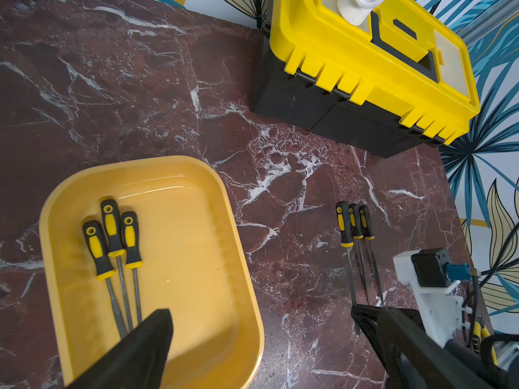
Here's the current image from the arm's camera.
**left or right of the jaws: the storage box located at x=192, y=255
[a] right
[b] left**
b

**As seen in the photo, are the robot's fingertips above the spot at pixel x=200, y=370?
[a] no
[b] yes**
b

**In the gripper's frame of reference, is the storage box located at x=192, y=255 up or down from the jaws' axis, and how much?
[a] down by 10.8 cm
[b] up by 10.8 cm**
a

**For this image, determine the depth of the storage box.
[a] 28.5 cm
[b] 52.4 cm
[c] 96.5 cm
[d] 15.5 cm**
a

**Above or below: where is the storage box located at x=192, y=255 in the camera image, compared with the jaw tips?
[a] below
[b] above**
b

